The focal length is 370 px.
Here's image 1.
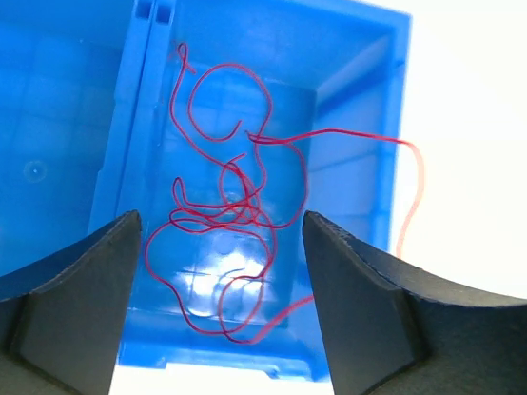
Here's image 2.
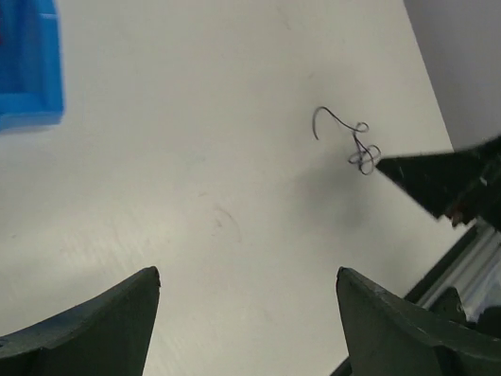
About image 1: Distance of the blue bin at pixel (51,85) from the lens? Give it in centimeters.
28.9cm

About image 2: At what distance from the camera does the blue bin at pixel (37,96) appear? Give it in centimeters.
25.9cm

